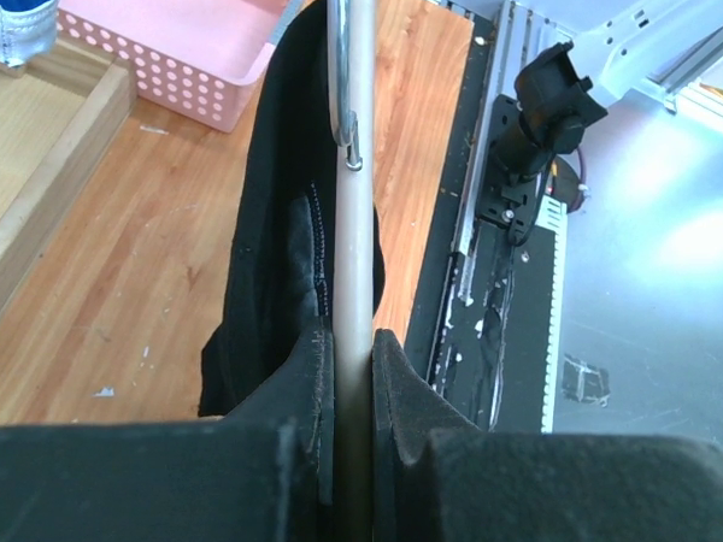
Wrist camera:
Prompt: How far is the point at (347, 241) from where the picture was taken? Reply in plain English.
Response: The point at (347, 241) has a depth from the camera of 131 mm.

Prompt: How far is the point at (15, 400) from where the picture was taken? Reply in plain English.
Response: The point at (15, 400) has a depth from the camera of 375 mm.

Prompt: How far is the point at (438, 28) from where the picture was taken? Reply in plain English.
Response: The point at (438, 28) has a depth from the camera of 704 mm.

Prompt: How far is the point at (81, 242) from where the picture was taken? Reply in plain English.
Response: The point at (81, 242) has a depth from the camera of 436 mm.

